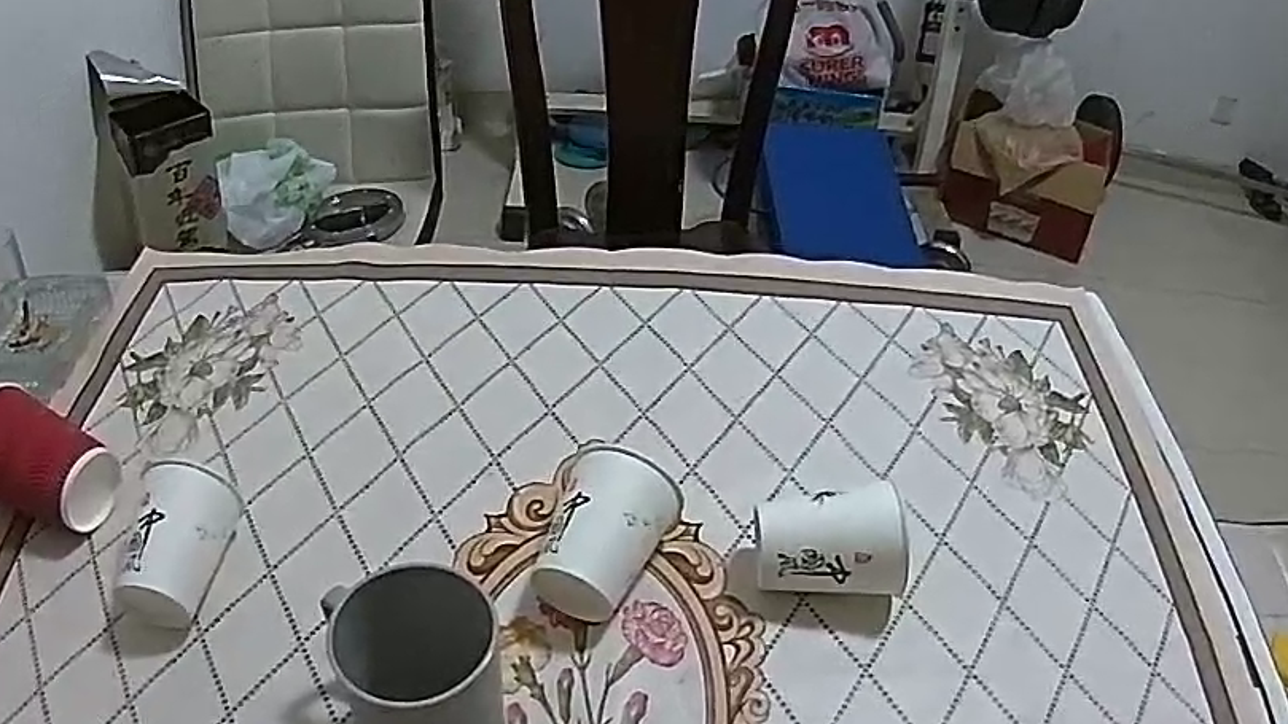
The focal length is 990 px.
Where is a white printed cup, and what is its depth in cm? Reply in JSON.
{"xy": [618, 505], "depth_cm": 58.4}
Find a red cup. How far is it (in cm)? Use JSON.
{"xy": [16, 455], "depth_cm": 58.9}
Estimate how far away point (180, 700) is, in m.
0.55
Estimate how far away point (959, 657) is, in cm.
58.8
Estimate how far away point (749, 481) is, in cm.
68.6
